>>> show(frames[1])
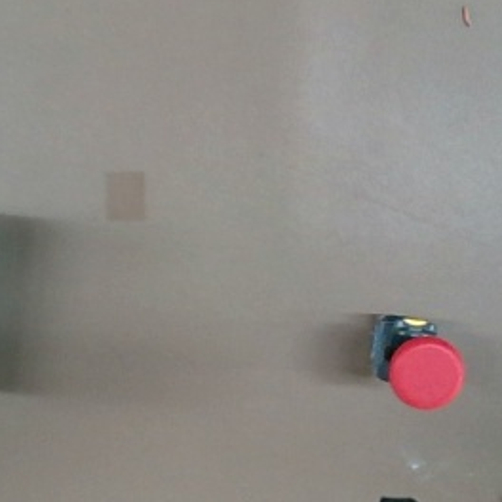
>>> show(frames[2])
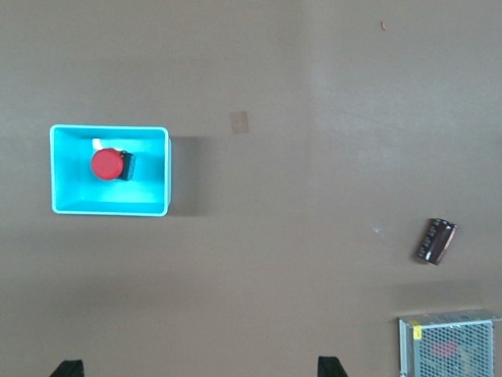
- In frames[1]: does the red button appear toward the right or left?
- right
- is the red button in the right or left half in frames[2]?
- left
